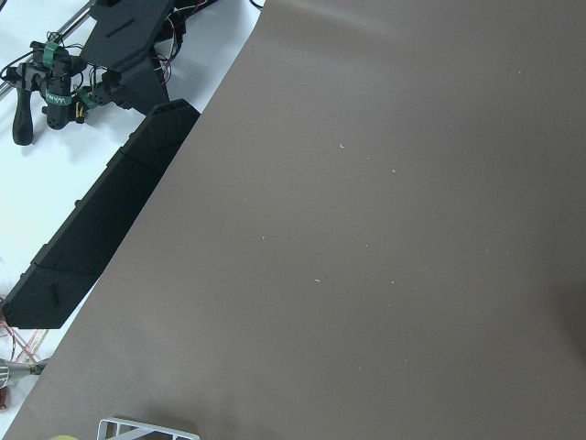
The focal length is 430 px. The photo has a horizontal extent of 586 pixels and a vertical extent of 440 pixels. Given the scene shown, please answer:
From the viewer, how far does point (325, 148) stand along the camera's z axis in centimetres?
52.3

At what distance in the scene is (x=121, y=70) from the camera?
0.622m

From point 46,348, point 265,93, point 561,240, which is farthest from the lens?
point 46,348

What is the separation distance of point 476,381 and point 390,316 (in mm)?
102

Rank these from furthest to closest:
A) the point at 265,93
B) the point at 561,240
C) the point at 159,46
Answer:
the point at 159,46 → the point at 265,93 → the point at 561,240

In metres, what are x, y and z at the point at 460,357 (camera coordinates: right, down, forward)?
(0.168, 0.136, 0.430)

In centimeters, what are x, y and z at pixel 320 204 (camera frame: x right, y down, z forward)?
(3.3, -2.1, 50.8)

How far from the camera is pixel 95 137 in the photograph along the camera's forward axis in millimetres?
764

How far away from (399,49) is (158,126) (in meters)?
0.323

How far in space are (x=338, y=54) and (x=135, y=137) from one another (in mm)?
283

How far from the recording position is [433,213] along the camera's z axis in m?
0.468

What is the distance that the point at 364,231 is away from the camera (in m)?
0.486

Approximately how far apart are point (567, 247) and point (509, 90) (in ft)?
0.598

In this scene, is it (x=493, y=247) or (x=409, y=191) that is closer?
(x=493, y=247)

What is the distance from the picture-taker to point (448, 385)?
427 millimetres

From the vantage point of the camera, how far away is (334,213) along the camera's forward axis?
1.644 feet

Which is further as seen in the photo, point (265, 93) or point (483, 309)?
point (265, 93)

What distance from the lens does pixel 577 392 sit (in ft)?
1.295

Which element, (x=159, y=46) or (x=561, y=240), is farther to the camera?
(x=159, y=46)

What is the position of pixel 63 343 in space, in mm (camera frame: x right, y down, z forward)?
(-308, 162, 570)

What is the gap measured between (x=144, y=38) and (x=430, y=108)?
41.5 centimetres

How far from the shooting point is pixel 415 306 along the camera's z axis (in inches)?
17.83

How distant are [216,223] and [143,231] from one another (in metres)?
0.108
